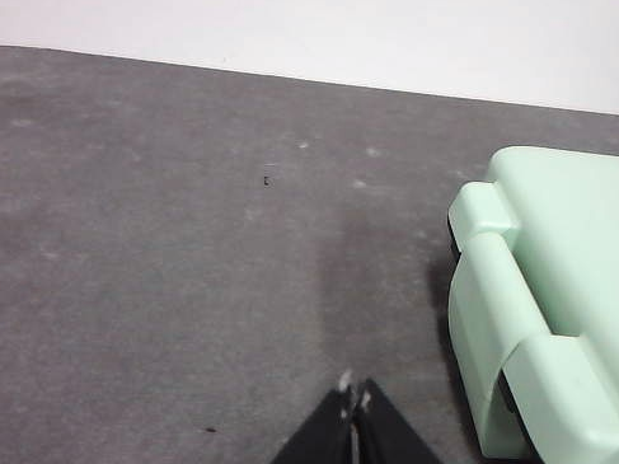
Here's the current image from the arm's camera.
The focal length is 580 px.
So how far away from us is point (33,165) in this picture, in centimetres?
Estimated at 45.3cm.

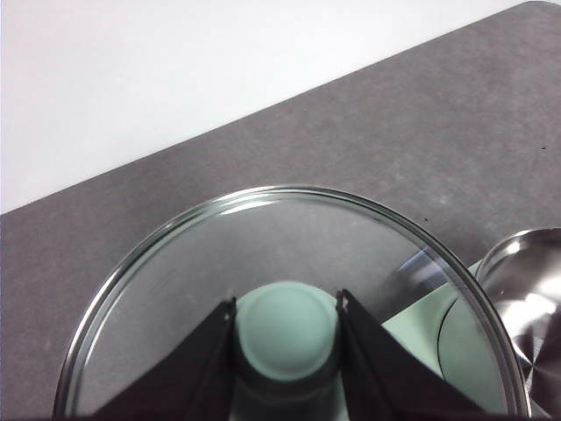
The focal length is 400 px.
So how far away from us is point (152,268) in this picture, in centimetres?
Estimated at 15.5cm.

